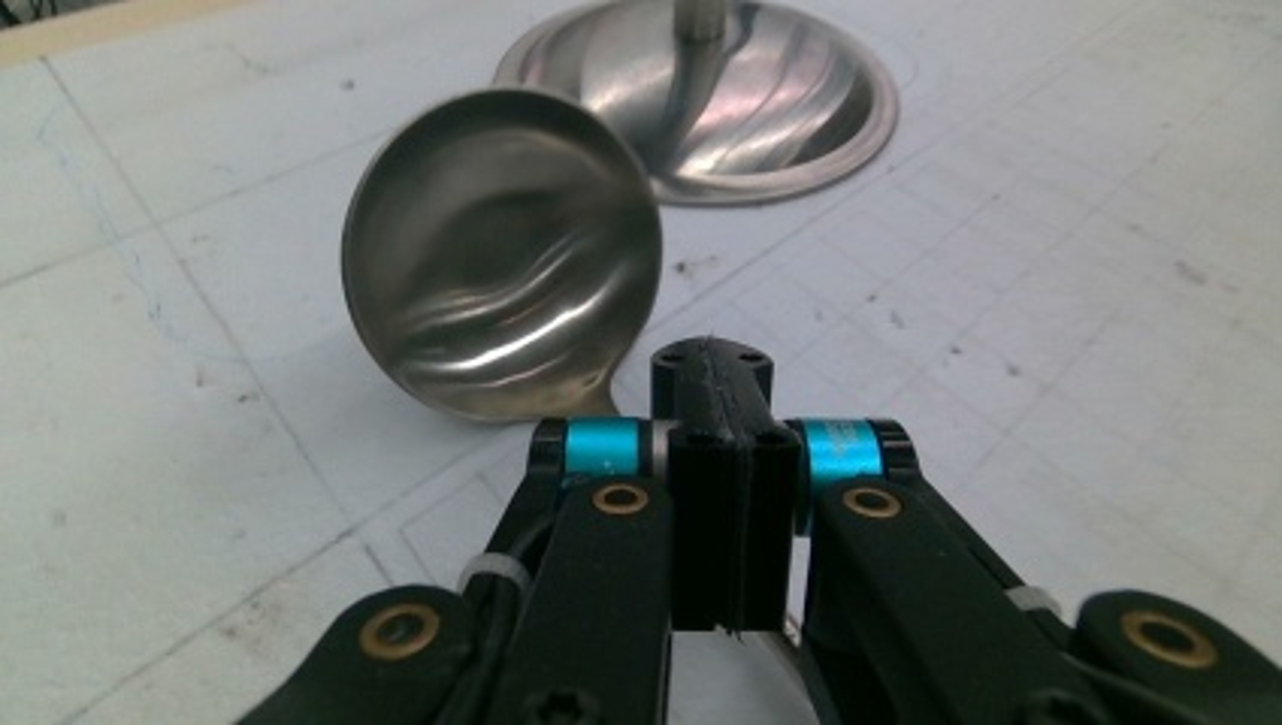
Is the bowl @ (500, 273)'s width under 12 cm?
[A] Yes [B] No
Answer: A
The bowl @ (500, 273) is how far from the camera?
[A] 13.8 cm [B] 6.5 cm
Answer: A
